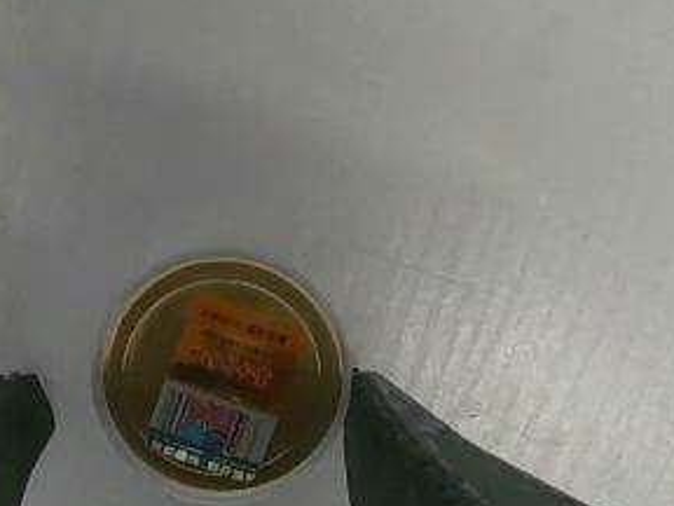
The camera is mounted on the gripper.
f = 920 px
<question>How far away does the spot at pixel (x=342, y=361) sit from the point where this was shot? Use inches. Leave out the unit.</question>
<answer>6.1</answer>
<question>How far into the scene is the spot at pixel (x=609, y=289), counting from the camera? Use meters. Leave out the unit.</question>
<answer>0.160</answer>
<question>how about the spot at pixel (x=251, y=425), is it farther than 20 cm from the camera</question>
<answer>No.</answer>
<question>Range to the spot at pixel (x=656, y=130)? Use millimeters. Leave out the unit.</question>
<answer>159</answer>
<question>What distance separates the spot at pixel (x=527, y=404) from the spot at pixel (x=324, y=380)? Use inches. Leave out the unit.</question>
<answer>1.5</answer>
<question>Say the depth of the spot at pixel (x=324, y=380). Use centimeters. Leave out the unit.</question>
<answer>14.1</answer>
